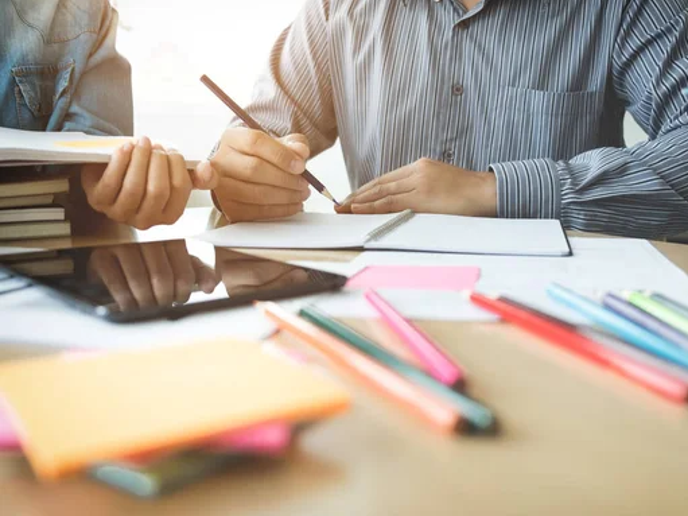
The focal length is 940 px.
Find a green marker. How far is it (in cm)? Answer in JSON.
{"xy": [405, 371], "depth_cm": 46.1}
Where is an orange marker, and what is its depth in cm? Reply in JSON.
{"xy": [368, 371], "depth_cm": 47.9}
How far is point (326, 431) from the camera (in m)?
0.445
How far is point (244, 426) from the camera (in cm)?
39.8
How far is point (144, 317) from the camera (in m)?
0.598
